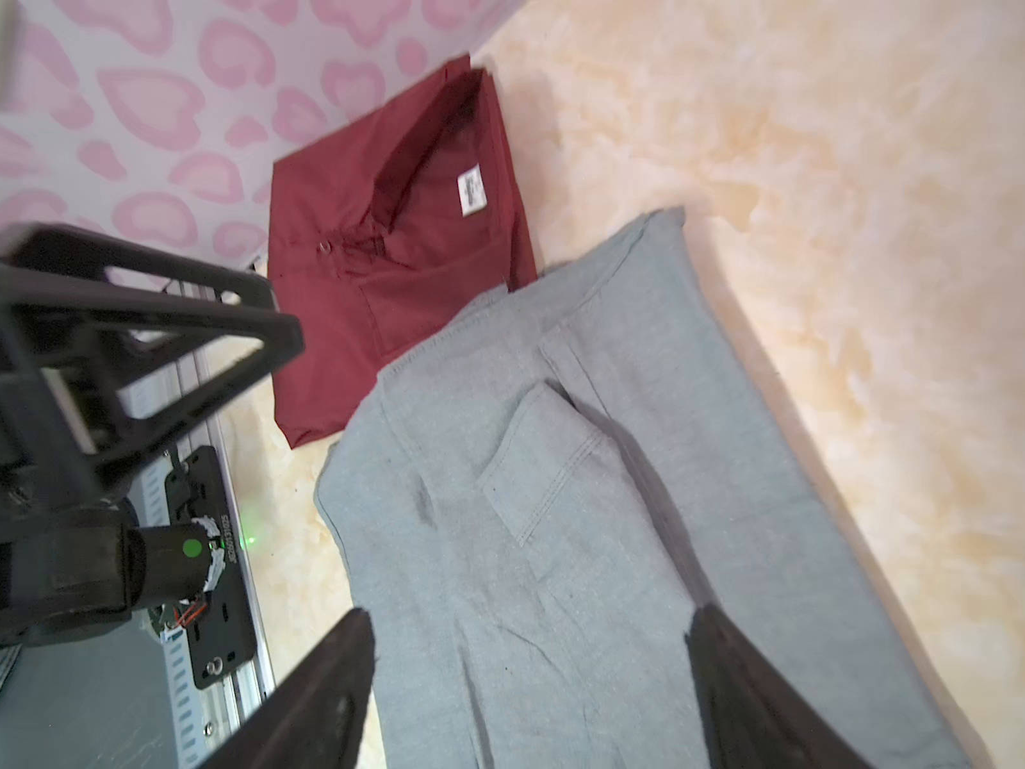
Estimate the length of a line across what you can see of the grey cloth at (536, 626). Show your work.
True span ~ 32.1 cm
Edges: (378, 709), (809, 485)
Span in pixels = sqrt((809 - 378)**2 + (709 - 485)**2) = 486 px
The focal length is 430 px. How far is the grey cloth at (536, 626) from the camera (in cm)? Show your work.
Distance = focal length * true span / span in pixels = 430 * 32.1 / 486 = 28.4 cm
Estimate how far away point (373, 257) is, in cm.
35.4
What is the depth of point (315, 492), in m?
0.352
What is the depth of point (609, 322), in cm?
28.5
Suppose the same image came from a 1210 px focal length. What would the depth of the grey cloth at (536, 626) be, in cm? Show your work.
Distance = focal length * true span / span in pixels = 1210 * 32.1 / 486 = 79.9 cm
